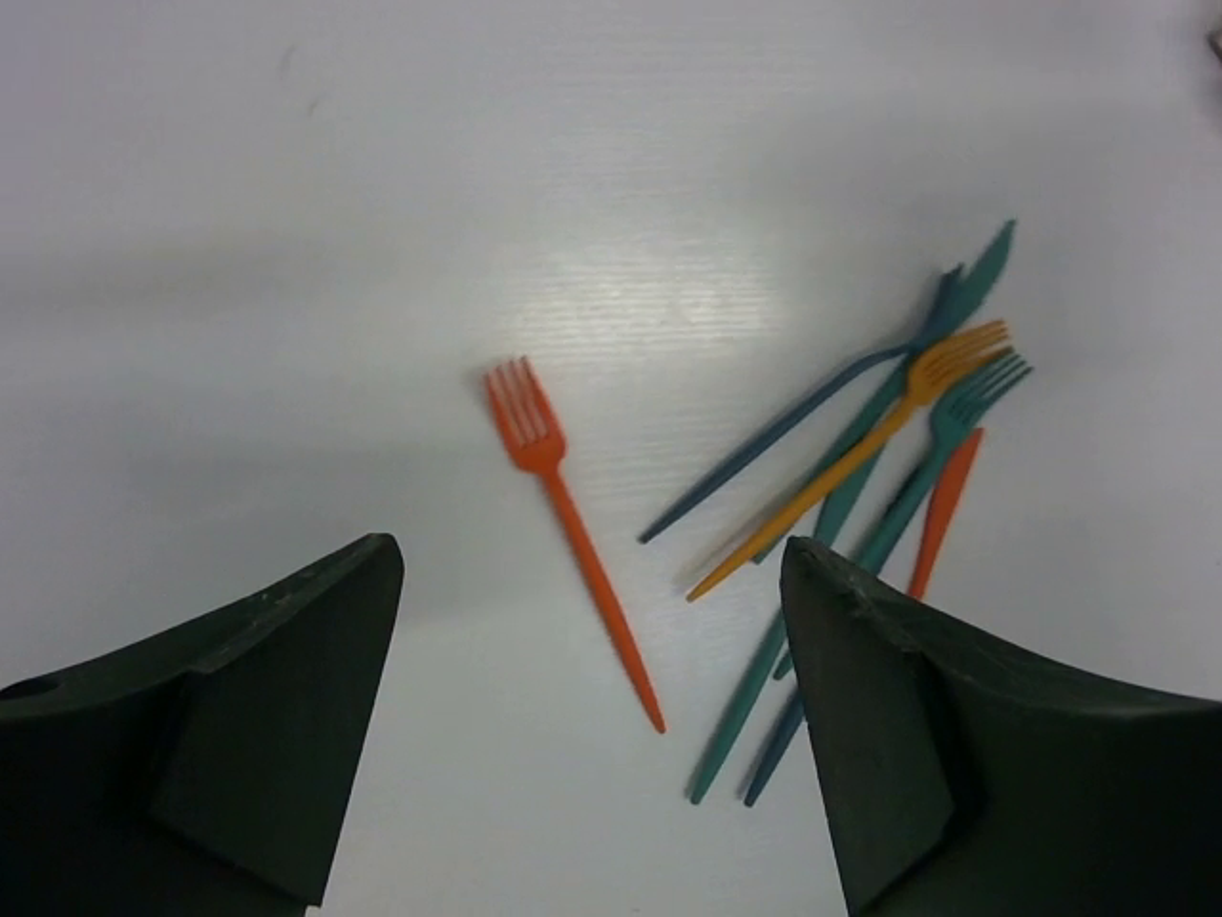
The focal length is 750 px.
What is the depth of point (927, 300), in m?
0.32
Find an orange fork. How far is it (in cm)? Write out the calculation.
Location: (564, 516)
Edges: (500, 363), (666, 729)
Size in pixels = √((666 - 500)² + (729 - 363)²) = 402 px
Real size ≈ 17.3 cm
Depth = focal length × real size / size in pixels = 750 × 17.3 / 402 = 32.3 cm
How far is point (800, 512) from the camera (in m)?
0.31
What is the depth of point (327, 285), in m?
0.26
